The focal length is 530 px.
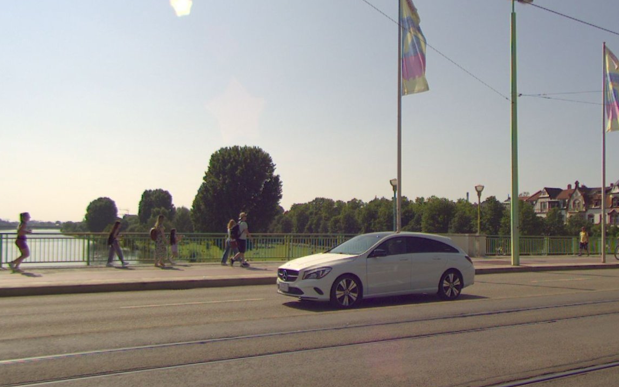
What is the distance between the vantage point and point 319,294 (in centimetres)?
1177

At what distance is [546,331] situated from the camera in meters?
6.81

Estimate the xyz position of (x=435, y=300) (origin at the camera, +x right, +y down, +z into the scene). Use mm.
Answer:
(2313, 1892, 9561)

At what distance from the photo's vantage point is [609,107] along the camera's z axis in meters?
24.3

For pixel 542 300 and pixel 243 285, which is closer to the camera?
pixel 542 300

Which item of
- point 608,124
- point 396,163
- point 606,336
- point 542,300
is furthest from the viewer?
point 608,124

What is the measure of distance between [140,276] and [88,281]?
1357 millimetres

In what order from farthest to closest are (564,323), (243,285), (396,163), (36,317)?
1. (396,163)
2. (243,285)
3. (36,317)
4. (564,323)

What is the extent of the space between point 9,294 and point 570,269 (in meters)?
17.8

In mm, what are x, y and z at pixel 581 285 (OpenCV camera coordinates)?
(7047, 2288, 13418)

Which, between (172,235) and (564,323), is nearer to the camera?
(564,323)

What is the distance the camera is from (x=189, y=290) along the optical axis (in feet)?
42.5

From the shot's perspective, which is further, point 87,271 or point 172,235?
point 172,235

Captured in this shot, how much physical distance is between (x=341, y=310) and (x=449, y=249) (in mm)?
3957

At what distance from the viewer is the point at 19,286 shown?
12446mm

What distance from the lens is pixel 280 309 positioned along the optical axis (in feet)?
30.8

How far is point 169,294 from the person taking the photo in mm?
11904

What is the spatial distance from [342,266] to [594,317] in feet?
14.7

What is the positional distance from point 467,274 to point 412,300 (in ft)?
6.00

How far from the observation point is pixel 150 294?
11.8m

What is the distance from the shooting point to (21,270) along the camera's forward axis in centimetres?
1504

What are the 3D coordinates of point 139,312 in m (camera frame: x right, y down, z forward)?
(-2.96, 2.00, 9.31)

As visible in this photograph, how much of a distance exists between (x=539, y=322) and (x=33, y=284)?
11015 millimetres
